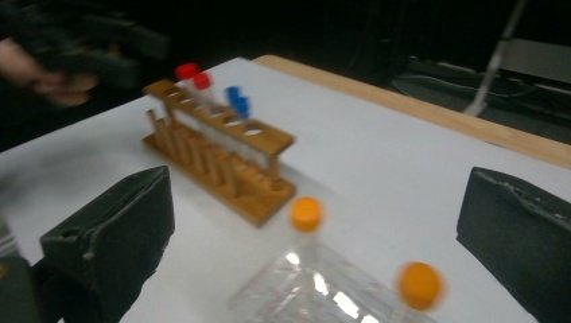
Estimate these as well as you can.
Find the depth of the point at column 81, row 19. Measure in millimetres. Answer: 295 mm
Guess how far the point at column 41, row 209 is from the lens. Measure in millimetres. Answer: 351 mm
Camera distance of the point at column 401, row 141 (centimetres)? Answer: 42.5 cm
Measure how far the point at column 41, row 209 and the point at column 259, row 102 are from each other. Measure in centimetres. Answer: 34.7 cm
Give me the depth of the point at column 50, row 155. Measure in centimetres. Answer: 43.4 cm
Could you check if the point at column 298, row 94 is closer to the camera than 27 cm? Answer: no
